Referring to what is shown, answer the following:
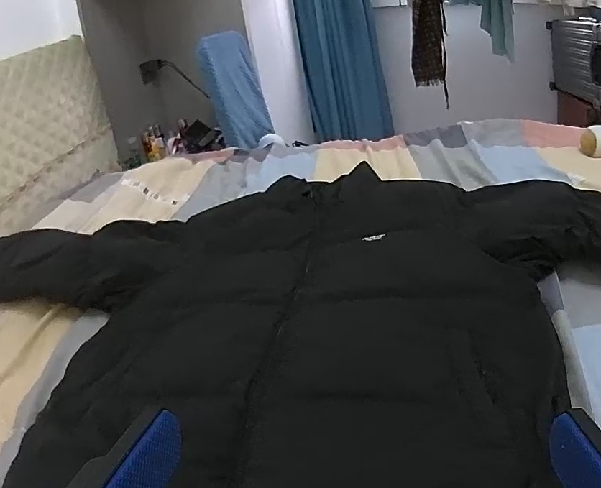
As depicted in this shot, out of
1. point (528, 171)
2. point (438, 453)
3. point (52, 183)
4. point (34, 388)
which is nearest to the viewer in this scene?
point (438, 453)

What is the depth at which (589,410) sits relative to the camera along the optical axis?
303 mm

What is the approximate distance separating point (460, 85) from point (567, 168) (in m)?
1.659

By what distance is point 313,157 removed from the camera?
1.044m

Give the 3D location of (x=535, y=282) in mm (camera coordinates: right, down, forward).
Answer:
(278, 42, 471)

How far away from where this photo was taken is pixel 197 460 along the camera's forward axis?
0.331 metres

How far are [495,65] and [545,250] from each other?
206.4 centimetres

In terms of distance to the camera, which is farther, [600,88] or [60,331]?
[600,88]

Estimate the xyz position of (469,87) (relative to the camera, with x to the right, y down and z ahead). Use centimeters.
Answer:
(90.4, -88.9, 221.3)

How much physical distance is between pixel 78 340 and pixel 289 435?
0.411 m

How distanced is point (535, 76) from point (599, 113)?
23.40 inches

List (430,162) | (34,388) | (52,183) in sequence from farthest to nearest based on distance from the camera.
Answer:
1. (52,183)
2. (430,162)
3. (34,388)

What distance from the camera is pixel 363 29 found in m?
2.091

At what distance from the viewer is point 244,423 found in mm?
357

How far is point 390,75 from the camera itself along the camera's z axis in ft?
7.440

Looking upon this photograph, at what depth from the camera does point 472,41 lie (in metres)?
2.076

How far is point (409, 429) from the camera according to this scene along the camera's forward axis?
1.060ft

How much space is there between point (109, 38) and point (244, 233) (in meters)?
1.149

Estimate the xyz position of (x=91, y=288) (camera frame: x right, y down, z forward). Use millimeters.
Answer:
(-326, 62, 629)

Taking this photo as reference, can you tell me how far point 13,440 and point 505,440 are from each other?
573 mm

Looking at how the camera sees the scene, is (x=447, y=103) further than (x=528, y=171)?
Yes

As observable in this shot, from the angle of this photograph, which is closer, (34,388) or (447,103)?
(34,388)

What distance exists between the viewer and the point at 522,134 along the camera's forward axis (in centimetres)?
96.8
